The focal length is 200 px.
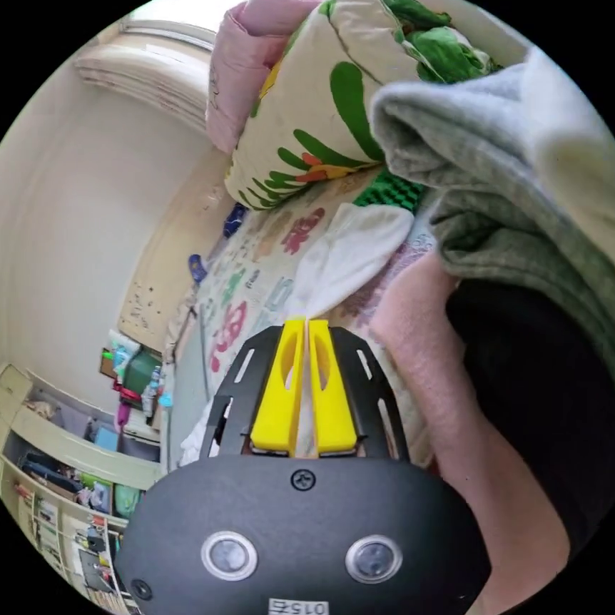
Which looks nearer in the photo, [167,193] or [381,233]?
[381,233]

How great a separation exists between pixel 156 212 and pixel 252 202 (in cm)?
164.1

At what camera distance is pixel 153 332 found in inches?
73.10

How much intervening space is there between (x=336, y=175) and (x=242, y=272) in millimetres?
486

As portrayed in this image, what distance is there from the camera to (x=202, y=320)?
99.9 centimetres

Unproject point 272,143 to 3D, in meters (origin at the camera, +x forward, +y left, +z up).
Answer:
(0.406, 0.085, 0.411)

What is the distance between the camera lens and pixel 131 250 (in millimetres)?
1619

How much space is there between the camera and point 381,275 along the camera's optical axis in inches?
9.29

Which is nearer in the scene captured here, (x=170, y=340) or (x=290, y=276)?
(x=290, y=276)

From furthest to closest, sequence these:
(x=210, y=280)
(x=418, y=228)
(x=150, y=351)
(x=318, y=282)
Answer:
1. (x=150, y=351)
2. (x=210, y=280)
3. (x=318, y=282)
4. (x=418, y=228)

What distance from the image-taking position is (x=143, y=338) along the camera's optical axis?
1821 mm

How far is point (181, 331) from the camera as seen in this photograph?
1.537 m

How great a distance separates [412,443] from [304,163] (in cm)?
56.3

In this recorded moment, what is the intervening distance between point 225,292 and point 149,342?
1.824m

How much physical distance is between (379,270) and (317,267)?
0.376ft

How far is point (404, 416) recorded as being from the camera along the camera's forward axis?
0.149 metres

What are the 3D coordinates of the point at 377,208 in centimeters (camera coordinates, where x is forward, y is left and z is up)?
(26.4, -10.0, 14.3)

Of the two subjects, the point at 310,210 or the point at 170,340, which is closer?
the point at 310,210

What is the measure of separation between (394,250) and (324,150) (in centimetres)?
29.0

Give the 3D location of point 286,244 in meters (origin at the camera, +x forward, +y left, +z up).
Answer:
(0.543, 0.058, 0.175)

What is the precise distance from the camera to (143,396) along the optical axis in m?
1.579

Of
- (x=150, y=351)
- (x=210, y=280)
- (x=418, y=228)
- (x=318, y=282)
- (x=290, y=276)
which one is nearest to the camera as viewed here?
(x=418, y=228)

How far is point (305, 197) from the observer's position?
24.53 inches
